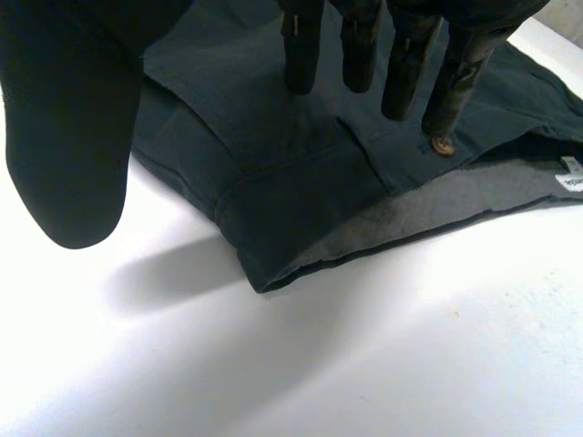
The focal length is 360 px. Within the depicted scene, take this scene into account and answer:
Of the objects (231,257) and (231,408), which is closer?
(231,408)

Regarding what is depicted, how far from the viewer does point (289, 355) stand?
14.0cm

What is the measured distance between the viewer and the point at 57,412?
11.4 cm

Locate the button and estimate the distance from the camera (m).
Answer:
(444, 145), 0.231 m

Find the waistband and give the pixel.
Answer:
(301, 209)

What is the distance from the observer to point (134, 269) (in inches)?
5.75

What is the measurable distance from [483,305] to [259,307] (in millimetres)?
116

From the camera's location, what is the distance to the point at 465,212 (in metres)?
0.218

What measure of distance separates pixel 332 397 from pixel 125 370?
76 mm

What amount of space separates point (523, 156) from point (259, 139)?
21.3cm

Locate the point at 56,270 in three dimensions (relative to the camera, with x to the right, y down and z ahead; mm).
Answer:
(-90, 22, 138)

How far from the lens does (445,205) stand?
0.215 meters

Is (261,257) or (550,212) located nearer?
(261,257)

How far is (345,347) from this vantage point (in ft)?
0.486

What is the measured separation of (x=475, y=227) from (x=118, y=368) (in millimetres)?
202

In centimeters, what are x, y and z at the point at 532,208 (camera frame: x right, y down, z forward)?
(17.1, -0.5, 24.9)

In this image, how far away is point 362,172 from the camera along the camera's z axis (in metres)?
0.193

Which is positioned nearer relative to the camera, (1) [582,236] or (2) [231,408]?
(2) [231,408]

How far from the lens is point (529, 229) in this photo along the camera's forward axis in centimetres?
23.2
